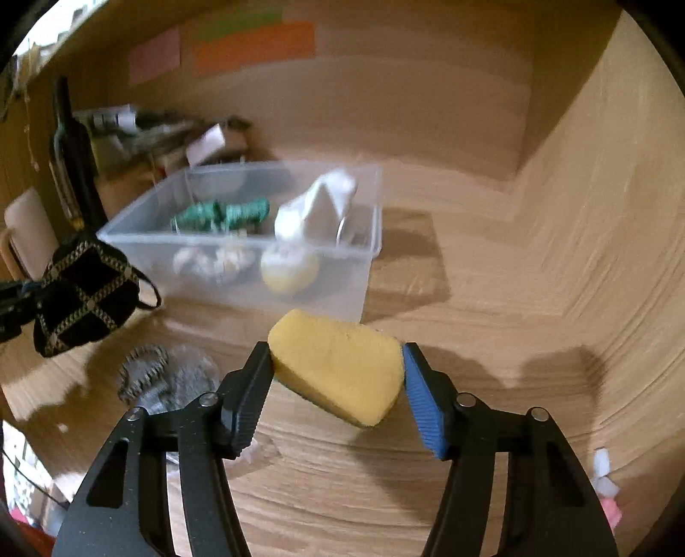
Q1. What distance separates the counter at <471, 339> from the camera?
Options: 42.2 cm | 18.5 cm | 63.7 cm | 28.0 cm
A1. 18.5 cm

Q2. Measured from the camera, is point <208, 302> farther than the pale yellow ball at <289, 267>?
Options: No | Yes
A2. Yes

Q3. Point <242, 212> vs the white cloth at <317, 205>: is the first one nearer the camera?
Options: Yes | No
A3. No

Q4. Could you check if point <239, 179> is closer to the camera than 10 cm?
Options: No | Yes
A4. No

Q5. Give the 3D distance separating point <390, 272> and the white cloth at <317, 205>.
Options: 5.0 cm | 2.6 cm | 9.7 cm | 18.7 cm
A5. 9.7 cm

